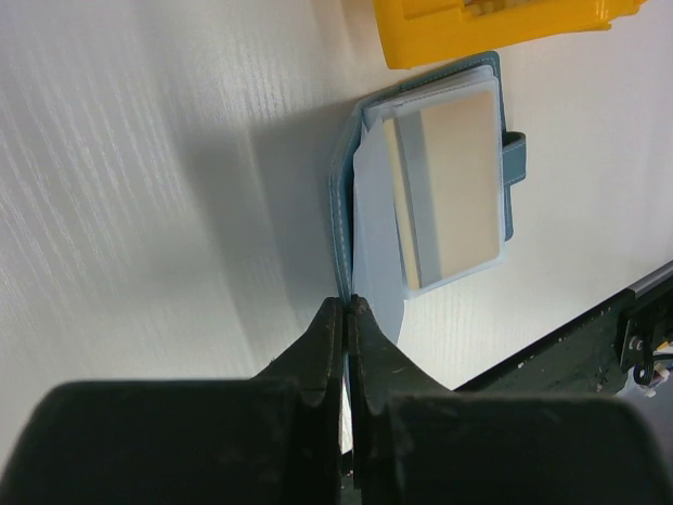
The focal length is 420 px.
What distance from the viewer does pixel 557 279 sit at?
298mm

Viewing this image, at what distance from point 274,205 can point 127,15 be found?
0.08 meters

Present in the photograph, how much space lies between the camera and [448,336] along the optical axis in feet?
0.84

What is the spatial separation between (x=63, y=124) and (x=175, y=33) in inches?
1.76

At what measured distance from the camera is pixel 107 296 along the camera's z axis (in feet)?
0.50

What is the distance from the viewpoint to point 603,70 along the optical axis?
24.8 cm

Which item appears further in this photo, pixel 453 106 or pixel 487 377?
pixel 487 377

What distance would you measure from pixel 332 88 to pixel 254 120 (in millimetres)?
35

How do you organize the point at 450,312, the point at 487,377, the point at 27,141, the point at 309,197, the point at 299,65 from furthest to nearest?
the point at 487,377 > the point at 450,312 > the point at 309,197 > the point at 299,65 > the point at 27,141

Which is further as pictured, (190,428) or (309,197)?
(309,197)

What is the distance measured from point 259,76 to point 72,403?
5.55 inches

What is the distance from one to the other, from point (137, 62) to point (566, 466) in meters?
0.15

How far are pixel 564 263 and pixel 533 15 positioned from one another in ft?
0.69

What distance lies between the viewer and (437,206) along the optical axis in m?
0.19

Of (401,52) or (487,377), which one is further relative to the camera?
(487,377)

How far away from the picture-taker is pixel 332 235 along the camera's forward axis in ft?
0.61

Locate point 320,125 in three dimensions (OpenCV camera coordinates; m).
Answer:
(-0.006, -0.051, 0.171)

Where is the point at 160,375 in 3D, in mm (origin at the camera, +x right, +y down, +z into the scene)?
(-71, 50, 171)

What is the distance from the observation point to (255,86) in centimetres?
15.3

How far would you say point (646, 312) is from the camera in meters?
0.37

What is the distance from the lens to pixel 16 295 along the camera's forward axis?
13.7 cm

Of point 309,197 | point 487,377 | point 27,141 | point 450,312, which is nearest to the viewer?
point 27,141

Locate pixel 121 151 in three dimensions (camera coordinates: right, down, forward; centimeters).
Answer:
(-7.0, -3.3, 13.9)
